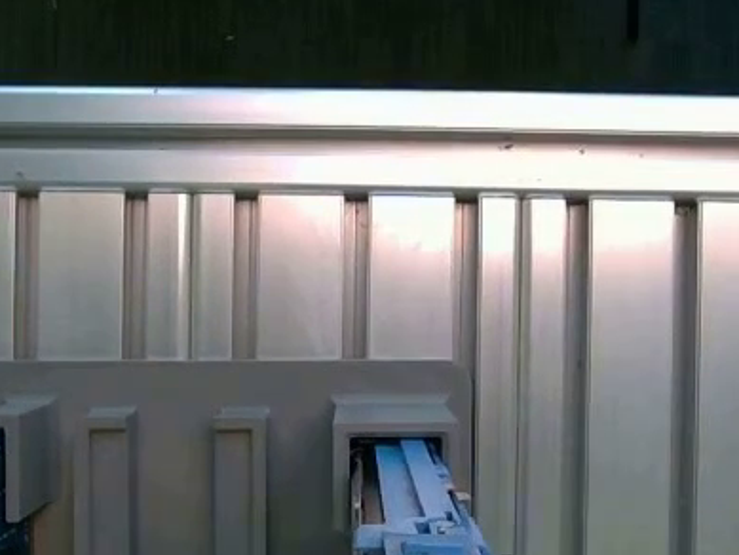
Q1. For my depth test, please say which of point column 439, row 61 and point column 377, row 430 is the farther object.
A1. Point column 439, row 61

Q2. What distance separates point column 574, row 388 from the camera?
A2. 27.4 centimeters

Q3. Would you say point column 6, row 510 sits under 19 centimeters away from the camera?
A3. No

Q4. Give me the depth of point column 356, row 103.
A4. 27.1 centimeters

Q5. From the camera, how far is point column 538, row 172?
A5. 27.4 centimeters

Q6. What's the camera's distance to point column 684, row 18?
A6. 111.5 centimeters

